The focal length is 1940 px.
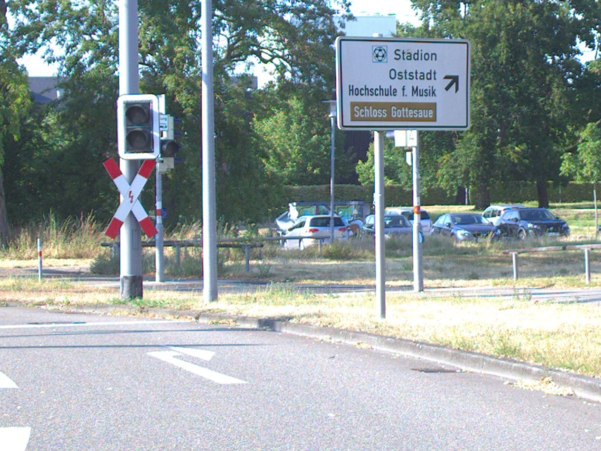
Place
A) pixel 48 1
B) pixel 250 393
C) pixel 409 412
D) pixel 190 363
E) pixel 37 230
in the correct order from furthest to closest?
pixel 48 1, pixel 37 230, pixel 190 363, pixel 250 393, pixel 409 412

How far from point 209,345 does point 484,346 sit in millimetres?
3758

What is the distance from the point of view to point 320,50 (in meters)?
58.9

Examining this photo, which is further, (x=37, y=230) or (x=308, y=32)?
(x=308, y=32)

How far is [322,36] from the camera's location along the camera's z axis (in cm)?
6134

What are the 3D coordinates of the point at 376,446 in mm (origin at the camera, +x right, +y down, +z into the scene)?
(472, 1358, 12053)

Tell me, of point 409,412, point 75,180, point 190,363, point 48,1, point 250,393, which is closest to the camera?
point 409,412

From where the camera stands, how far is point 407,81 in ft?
76.7

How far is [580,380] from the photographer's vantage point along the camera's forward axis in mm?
15395

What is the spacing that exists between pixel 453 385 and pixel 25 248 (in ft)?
118

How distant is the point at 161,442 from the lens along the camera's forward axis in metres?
12.2

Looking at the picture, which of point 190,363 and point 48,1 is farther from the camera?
point 48,1

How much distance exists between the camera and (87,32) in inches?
2247

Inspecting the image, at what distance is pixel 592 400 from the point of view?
15.0 metres

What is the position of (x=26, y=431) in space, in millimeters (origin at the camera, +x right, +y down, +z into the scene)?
(-1800, 1345, 12882)

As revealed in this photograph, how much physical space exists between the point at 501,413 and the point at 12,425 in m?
3.48

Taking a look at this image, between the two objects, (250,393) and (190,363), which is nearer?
(250,393)

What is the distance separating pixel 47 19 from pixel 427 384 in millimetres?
35280

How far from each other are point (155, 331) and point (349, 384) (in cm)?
739

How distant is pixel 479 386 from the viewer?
16358 millimetres

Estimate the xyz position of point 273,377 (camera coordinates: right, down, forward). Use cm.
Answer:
(-24, 134, 1725)

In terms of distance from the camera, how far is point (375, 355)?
19.7 meters

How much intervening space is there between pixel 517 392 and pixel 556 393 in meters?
0.32
